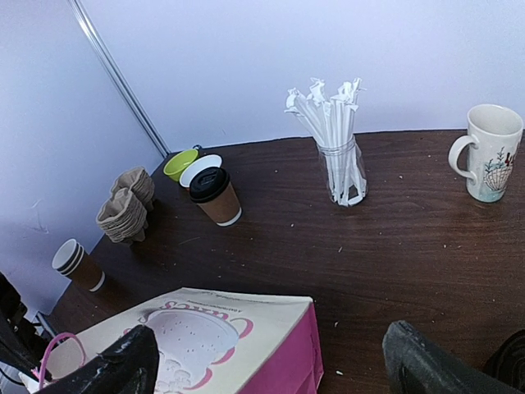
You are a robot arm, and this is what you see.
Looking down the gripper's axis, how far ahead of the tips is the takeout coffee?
399 mm forward.
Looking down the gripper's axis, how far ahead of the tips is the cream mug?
240 mm forward.
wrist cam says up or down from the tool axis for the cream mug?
Up, in the image.
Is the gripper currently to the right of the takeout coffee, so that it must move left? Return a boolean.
true
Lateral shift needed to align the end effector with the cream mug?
312 mm to the right, more or less.
